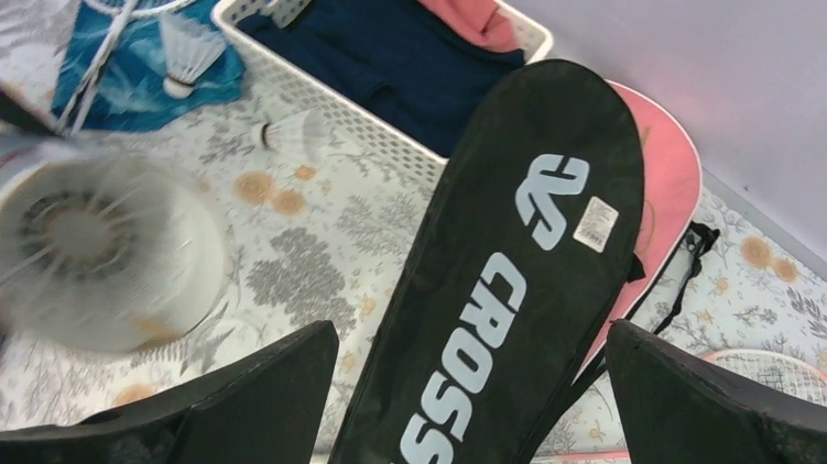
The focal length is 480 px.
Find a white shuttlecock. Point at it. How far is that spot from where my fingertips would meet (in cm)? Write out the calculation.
Where the fingertips would meet: at (468, 328), depth ≈ 14.9 cm
White shuttlecock: at (193, 43), depth ≈ 47.3 cm
Ahead = object depth - fingertip depth = 47.3 - 14.9 = 32.4 cm
Right of the fingertips ≈ -27.9 cm
Down from the fingertips ≈ -24.6 cm
Distance = √(ahead² + right² + down²) = √(32.4² + (-27.9)² + (-24.6)²) = 49.3 cm
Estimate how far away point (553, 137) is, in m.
0.505
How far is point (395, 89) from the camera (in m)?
0.482
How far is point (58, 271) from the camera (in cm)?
14.2
